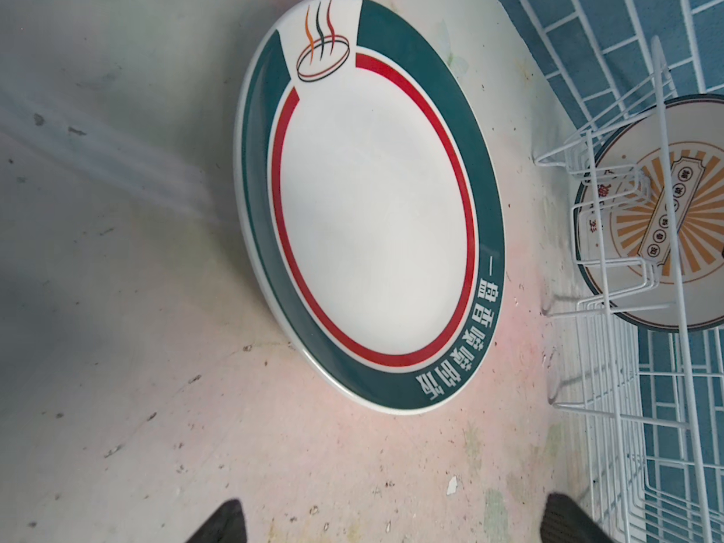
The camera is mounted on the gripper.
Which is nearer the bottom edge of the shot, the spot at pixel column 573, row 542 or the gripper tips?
The spot at pixel column 573, row 542
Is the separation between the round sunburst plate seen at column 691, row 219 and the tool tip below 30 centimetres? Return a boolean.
False
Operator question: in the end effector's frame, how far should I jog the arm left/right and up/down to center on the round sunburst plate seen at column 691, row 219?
Right by 26.2 centimetres, down by 2.4 centimetres
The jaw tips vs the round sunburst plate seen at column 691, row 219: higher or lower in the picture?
Lower
